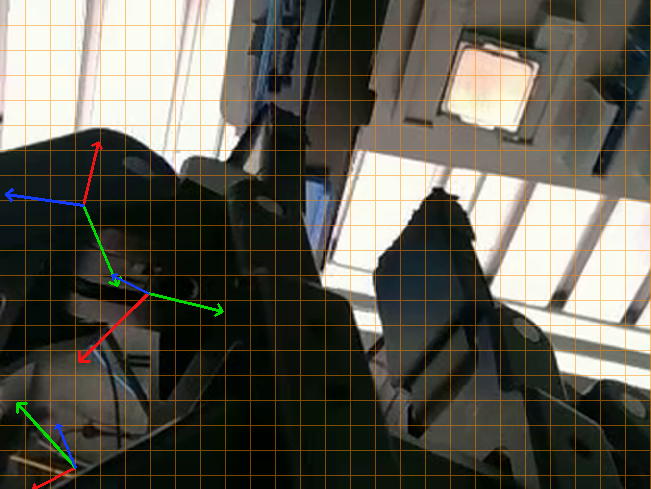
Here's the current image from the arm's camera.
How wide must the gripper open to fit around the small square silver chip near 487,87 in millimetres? 32 mm
